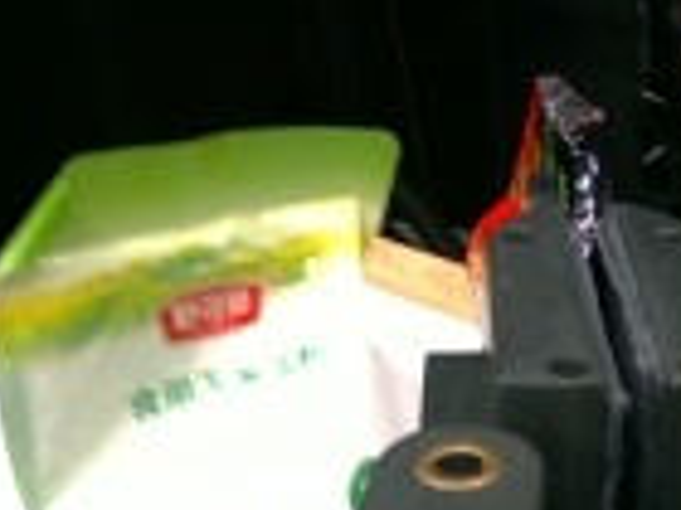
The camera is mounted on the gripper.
Find the depth of the surface at column 464, row 133.
[A] 0.9 meters
[B] 1.8 meters
[C] 0.5 meters
-> [B]
i need the depth for the surface at column 255, row 327
[A] 0.4 meters
[B] 0.8 meters
[C] 1.5 meters
[D] 2.8 meters
-> [A]
Between the surface at column 65, row 182 and the surface at column 644, row 177, how much farther out is the latter?
[A] 2.3 meters
[B] 1.5 meters
-> [B]
What depth would a depth sensor at the camera report for the surface at column 226, row 104?
[A] 1.6 meters
[B] 2.7 meters
-> [A]
